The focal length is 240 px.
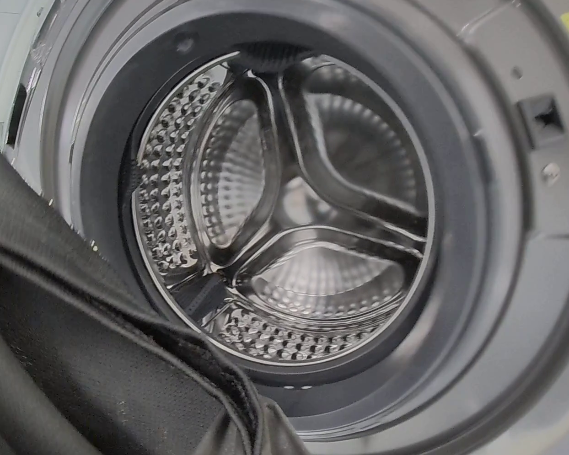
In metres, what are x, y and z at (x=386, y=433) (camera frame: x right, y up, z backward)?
(0.079, -0.139, -0.124)

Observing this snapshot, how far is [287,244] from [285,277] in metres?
0.067

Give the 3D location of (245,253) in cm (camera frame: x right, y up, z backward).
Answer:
(-7.7, -5.2, -47.3)

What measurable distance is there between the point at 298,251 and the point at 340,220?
0.095 metres

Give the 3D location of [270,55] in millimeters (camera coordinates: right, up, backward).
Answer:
(-6, 120, -150)

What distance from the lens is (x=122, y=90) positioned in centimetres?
14.3

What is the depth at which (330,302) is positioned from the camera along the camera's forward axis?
0.424 m

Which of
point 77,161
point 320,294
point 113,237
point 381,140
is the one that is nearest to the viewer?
point 77,161

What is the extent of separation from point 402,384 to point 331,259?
311 mm

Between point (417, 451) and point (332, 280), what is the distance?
12.33 inches

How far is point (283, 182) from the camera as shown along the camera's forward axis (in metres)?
0.405

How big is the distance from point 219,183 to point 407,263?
378mm

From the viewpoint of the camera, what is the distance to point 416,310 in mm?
157

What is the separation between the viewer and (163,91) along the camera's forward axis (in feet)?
0.603

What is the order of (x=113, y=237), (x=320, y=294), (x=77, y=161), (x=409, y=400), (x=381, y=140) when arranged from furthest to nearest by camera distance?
(x=320, y=294) > (x=381, y=140) > (x=113, y=237) > (x=77, y=161) > (x=409, y=400)

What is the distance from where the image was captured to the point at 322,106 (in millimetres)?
386

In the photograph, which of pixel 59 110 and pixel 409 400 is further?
pixel 59 110

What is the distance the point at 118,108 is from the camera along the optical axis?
15.6cm

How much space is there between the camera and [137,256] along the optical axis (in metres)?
0.253

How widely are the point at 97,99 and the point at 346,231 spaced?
0.366 meters

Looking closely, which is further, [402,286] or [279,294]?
[279,294]

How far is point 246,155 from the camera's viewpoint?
0.440 meters

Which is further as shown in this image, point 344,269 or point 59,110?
point 344,269
